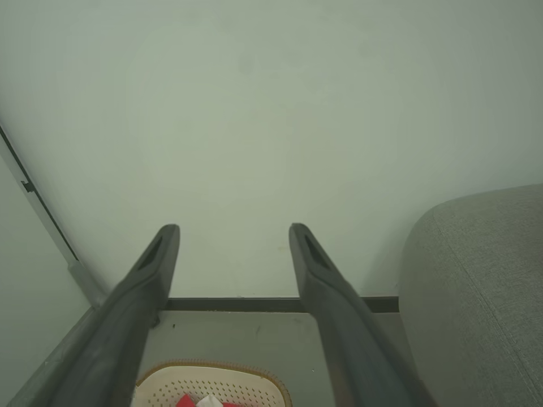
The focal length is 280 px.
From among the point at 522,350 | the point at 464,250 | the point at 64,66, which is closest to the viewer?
the point at 522,350

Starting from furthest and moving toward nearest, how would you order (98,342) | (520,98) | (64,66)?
(64,66) > (520,98) > (98,342)

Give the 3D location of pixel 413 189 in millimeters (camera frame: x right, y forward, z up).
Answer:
(263, 540, 24)

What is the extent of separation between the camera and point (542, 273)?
0.283 meters

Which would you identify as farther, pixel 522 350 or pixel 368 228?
pixel 368 228

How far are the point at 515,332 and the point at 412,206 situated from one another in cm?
32.5

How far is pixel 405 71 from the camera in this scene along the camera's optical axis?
1.515ft

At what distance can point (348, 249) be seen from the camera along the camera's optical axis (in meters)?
0.626

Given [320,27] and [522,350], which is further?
[320,27]

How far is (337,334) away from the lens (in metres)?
0.069

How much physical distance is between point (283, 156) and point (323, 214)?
150 mm

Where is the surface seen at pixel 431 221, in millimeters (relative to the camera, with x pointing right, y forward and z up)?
(249, 453, -29)

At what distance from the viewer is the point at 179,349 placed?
70.1 centimetres

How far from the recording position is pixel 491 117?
1.531 feet

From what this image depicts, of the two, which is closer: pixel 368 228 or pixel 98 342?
pixel 98 342

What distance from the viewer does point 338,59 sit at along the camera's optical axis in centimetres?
47.0

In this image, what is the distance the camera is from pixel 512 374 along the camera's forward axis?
234 mm

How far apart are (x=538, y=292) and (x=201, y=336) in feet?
2.280

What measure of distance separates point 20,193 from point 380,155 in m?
0.871

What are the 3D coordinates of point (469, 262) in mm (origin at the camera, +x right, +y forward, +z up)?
(235, 342, -70)

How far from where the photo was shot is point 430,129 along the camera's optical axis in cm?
49.1

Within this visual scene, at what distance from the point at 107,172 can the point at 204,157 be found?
26.6 centimetres

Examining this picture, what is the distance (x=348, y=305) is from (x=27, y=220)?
89.8 centimetres
